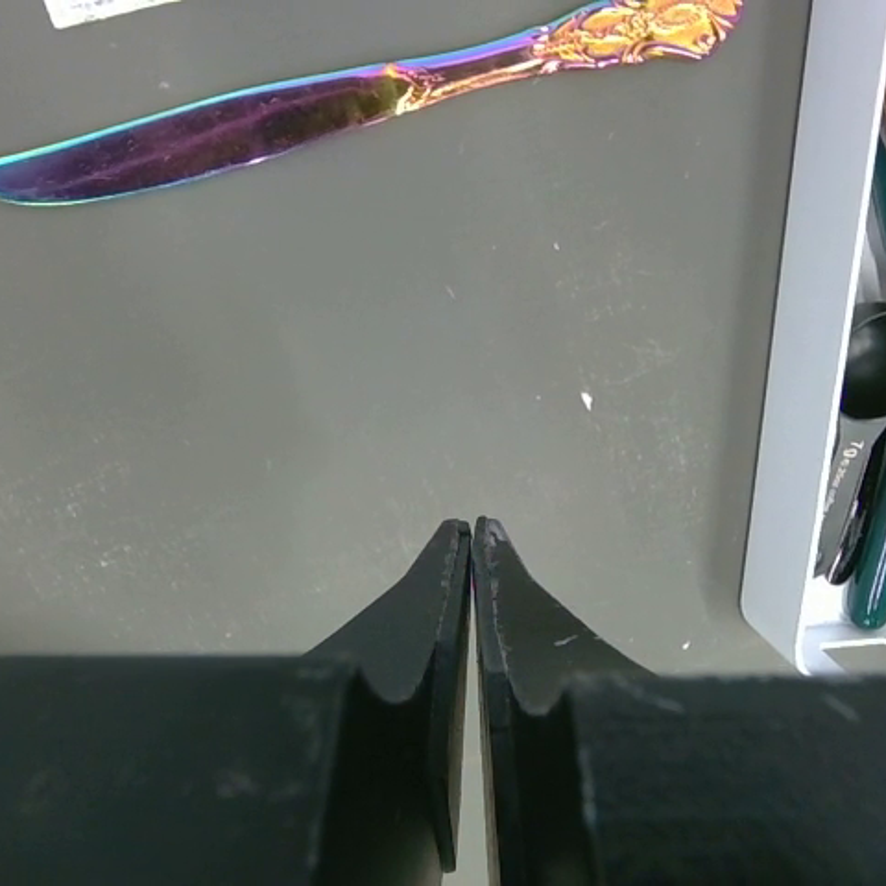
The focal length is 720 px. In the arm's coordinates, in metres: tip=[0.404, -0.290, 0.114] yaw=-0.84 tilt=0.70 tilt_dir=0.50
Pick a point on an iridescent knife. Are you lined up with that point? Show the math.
Iridescent knife: at (244, 128)
Going straight down, the gripper lands at: (420, 448)
Offset right in the image ≈ -0.051 m
Offset up in the image ≈ 0.096 m
Image right, in the arm's axes = (cos(yaw), sin(yaw)) = (cos(-0.84), sin(-0.84)) = (0.667, -0.745)
Image up, in the arm's axes = (-sin(yaw), cos(yaw)) = (0.745, 0.667)
Move = offset right × image right + offset up × image up = -0.051 × (0.667, -0.745) + 0.096 × (0.745, 0.667) = (0.038, 0.102) m
New position = tip + move = (0.404, -0.290) + (0.038, 0.102) = (0.442, -0.188) m
Length of the move = √(0.038² + 0.102²) = 0.109 m
Lined up (within 0.02 m)? 0.109 ≥ 0.02, so no
